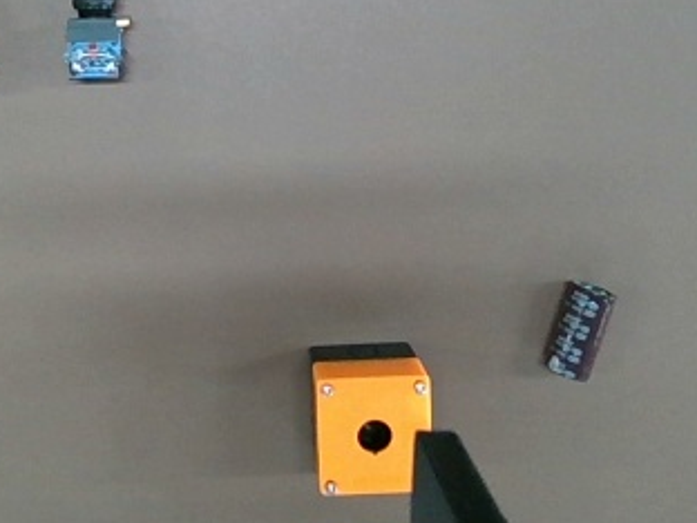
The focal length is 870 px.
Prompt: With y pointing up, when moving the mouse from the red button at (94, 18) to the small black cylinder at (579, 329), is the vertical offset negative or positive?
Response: negative

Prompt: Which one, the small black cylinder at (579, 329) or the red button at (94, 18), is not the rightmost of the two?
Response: the red button

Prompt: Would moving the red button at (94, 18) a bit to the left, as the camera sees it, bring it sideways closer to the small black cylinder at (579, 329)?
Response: no

